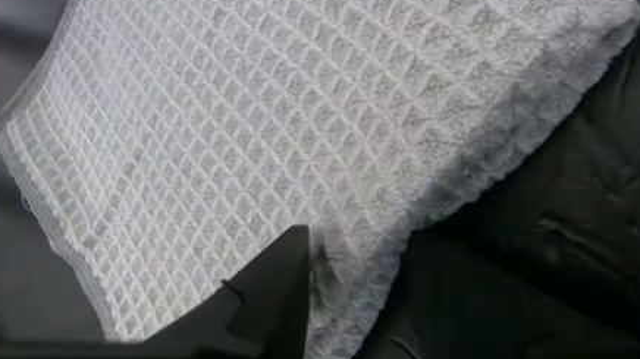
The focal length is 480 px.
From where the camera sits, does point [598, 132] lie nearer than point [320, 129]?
Yes

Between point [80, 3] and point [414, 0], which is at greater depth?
Point [80, 3]

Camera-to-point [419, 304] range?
0.095 m

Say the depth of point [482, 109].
0.096 m

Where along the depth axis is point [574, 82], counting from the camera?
0.091 m

